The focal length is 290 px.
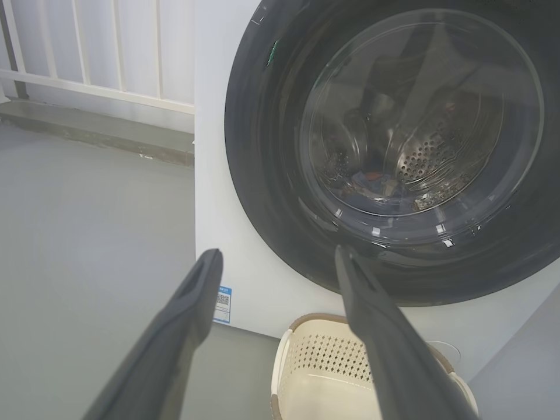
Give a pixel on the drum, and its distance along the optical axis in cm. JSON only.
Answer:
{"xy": [438, 146], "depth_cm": 38.3}

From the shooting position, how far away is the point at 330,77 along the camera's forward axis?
1.213 feet

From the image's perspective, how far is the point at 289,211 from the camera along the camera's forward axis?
422 millimetres

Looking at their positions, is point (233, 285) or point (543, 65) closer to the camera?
point (543, 65)

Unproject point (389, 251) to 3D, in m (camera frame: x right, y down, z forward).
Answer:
(0.172, 0.065, 0.432)

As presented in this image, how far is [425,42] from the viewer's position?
1.074 ft

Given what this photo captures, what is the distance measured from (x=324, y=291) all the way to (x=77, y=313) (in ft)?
1.772

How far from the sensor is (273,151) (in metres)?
0.396

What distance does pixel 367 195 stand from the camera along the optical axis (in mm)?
431

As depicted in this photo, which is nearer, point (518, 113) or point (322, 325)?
point (518, 113)

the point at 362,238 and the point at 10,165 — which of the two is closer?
the point at 362,238

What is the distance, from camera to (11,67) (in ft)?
4.362

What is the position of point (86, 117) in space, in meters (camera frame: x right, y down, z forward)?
(-0.954, -0.456, 1.417)

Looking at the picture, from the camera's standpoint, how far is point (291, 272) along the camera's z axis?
1.657 ft

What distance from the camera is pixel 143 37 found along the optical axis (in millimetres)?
1163

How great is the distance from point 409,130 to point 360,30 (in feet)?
0.459

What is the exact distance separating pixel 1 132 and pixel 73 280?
4.147 feet

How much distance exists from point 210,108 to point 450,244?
40.1cm
